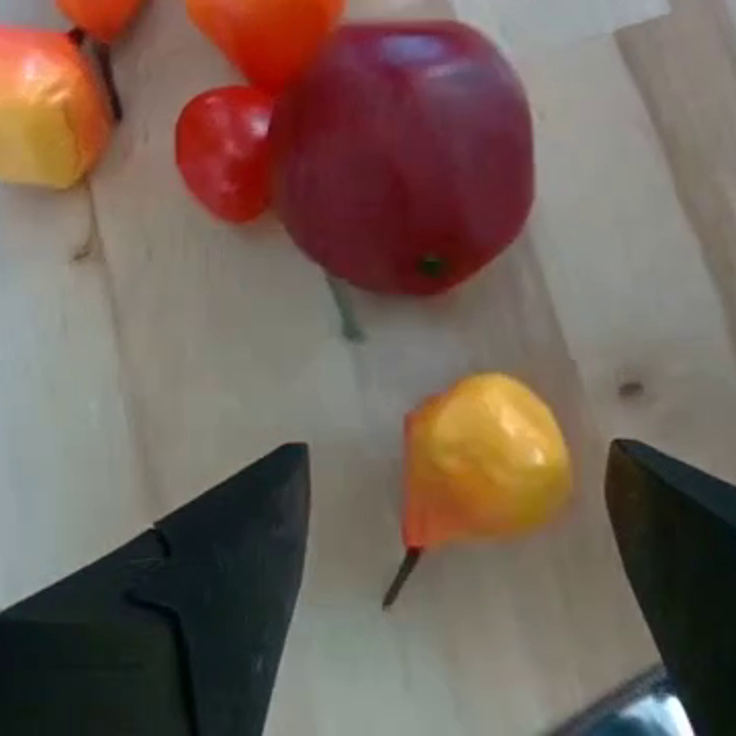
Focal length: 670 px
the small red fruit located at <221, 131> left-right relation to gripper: left
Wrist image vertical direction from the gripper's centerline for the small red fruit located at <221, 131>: up
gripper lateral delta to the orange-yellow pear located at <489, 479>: right 0.2 cm
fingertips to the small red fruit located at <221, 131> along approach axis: 3.4 cm
